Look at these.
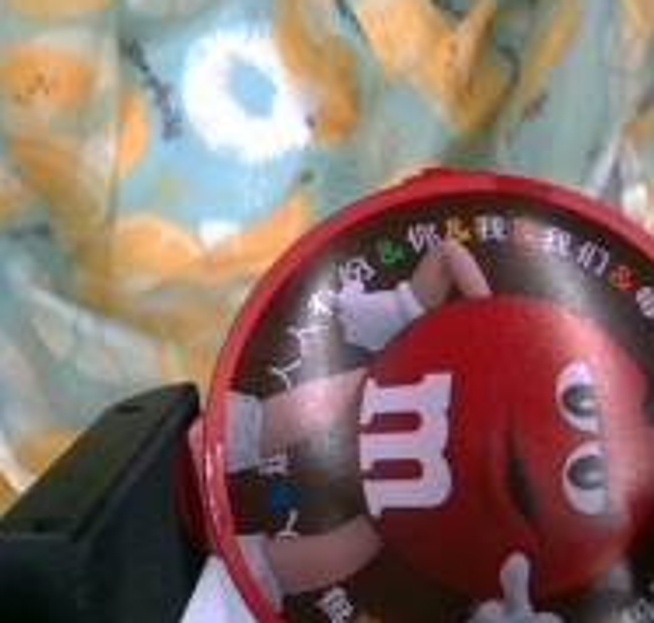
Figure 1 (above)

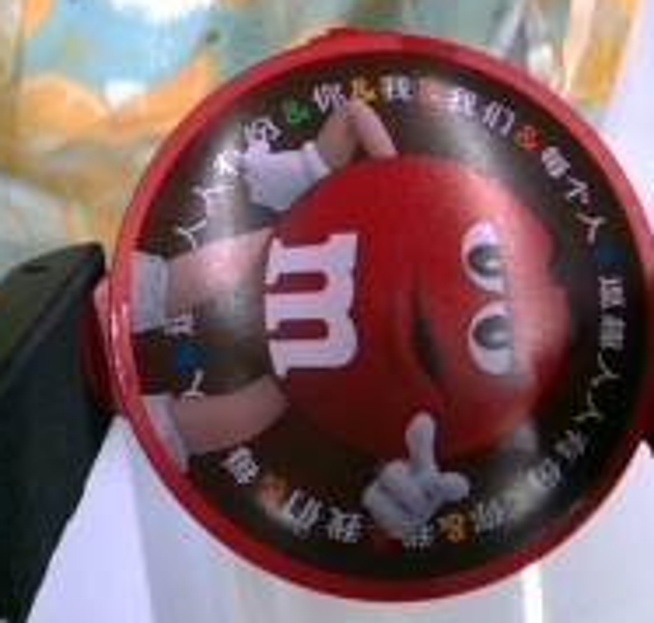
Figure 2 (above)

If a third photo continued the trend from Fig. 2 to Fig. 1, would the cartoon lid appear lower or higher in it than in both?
Lower
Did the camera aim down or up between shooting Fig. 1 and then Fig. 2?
Down
